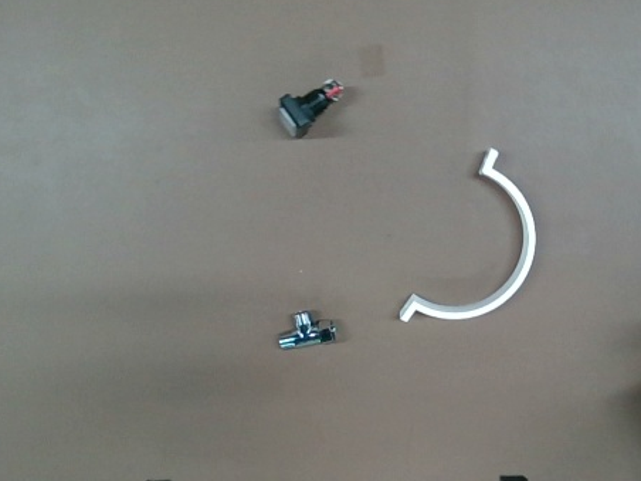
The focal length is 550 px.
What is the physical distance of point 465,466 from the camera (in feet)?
1.926

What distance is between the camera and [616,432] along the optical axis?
562 millimetres

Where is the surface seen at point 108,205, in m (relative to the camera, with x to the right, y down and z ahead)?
(-0.222, -0.036, 0.607)

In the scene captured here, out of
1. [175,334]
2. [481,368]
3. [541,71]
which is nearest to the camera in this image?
[541,71]

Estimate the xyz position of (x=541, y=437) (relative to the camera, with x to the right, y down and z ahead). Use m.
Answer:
(0.244, 0.218, 0.573)

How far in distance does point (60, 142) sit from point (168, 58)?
0.473 ft

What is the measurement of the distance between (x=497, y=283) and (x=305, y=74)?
0.290 meters

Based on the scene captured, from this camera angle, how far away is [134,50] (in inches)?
23.11

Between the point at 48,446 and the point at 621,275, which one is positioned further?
the point at 48,446

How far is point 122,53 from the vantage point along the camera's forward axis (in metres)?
0.589

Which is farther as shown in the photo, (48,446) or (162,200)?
(48,446)

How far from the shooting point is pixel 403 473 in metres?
0.597

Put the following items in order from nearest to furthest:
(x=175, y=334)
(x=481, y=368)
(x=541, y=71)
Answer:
(x=541, y=71), (x=481, y=368), (x=175, y=334)

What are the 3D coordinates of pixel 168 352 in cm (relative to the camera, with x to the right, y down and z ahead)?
(-16.7, 12.4, 61.6)

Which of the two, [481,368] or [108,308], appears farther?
[108,308]

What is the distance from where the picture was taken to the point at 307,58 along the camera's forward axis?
0.566m

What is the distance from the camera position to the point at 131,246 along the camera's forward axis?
1.997ft

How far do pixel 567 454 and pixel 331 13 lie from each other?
0.531 metres

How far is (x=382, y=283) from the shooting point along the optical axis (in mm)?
579

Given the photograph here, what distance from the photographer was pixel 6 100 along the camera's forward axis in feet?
1.998

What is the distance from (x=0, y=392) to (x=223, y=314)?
0.277 metres

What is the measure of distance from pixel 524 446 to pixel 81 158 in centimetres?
56.8

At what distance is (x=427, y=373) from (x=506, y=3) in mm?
384
